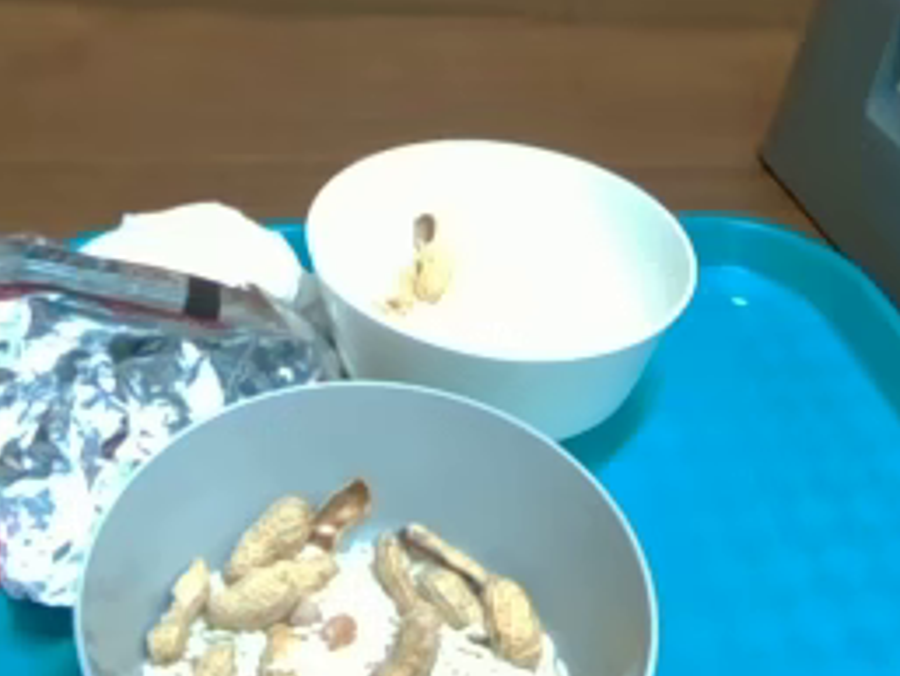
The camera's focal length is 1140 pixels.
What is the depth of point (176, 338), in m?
0.293
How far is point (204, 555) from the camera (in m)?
0.274
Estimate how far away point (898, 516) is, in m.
0.329
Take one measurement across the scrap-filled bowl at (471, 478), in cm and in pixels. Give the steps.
True size ≈ 12.0 cm
Opposite edges: (82, 588), (653, 588)
Size in the image = 653 - 82 = 571 px
